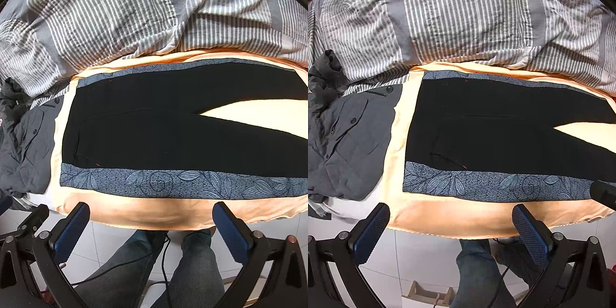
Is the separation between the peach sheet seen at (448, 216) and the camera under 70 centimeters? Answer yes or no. yes
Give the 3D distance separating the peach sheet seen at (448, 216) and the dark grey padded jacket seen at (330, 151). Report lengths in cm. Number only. 40.7
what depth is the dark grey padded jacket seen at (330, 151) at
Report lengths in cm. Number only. 31.4
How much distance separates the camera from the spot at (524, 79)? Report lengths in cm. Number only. 43.1
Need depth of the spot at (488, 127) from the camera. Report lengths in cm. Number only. 33.9
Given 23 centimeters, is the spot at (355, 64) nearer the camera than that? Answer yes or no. no
